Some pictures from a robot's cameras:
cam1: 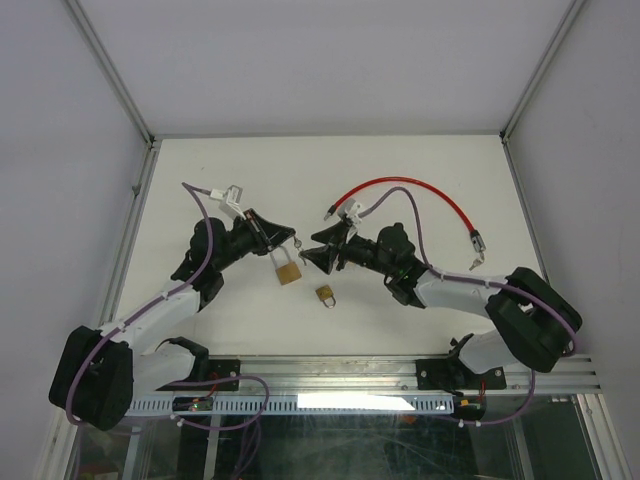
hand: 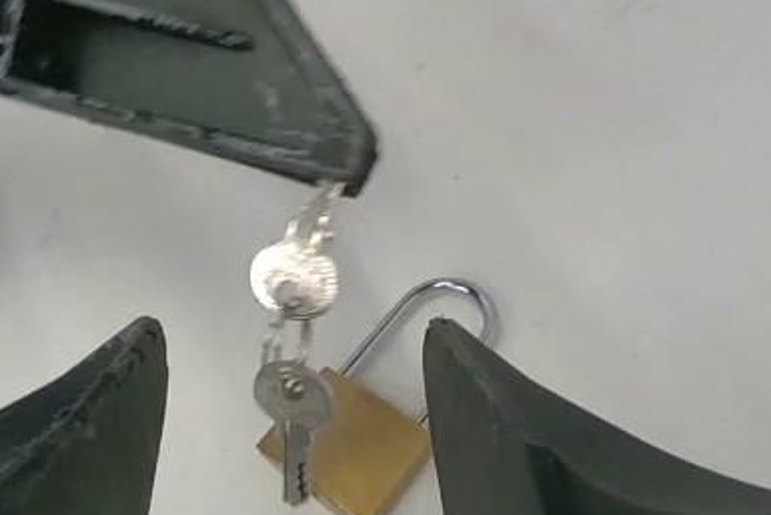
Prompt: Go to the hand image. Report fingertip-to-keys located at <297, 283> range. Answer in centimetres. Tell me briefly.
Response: 2.0 cm in a straight line.

